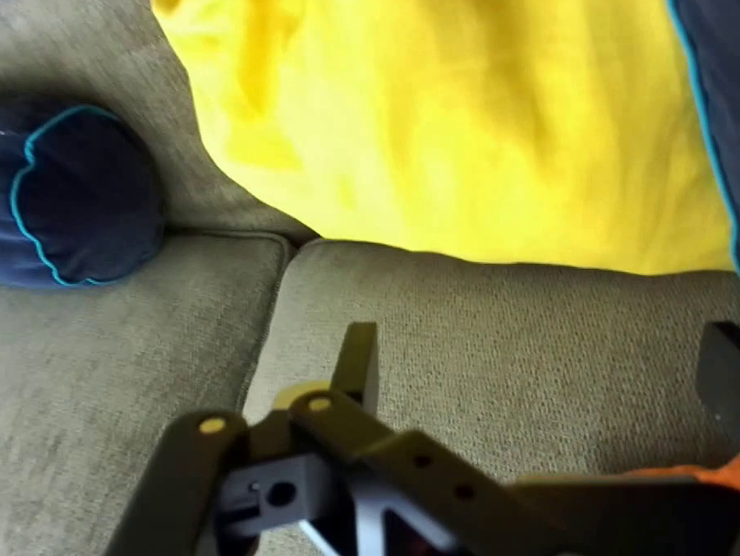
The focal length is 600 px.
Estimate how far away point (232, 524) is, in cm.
10.4
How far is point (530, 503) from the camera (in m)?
0.085
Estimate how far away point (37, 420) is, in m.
0.527
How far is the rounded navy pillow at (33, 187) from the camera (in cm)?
52.5
